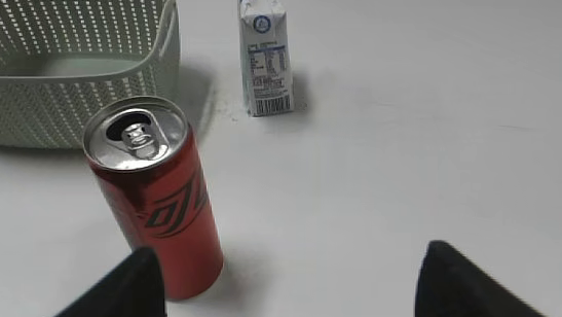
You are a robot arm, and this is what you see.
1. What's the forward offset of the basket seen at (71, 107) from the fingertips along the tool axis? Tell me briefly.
Roughly 28.1 cm.
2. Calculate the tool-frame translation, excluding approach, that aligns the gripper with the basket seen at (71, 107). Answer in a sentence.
The gripper should go 16.4 cm to the left and 3.6 cm down.
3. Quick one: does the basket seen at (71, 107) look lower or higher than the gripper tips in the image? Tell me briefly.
The basket seen at (71, 107) is higher in the image.
